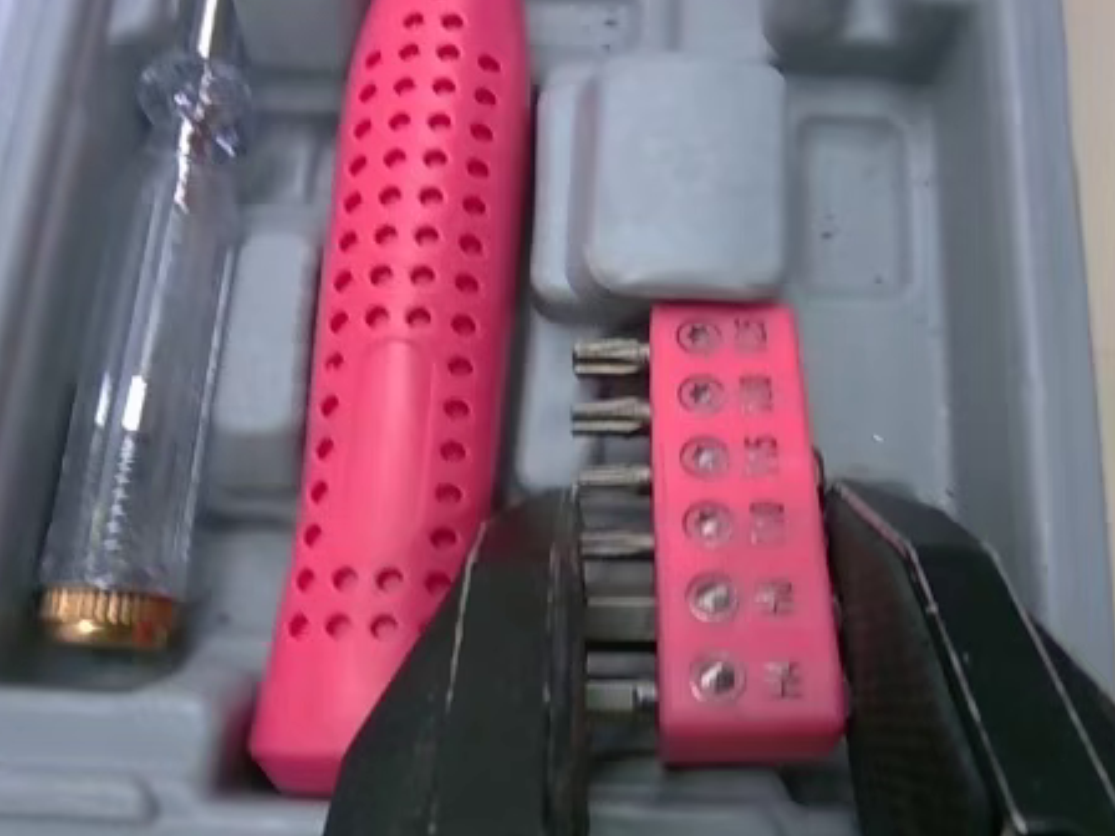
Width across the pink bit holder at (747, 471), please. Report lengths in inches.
0.6 in

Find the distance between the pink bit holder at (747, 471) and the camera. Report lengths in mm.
97 mm

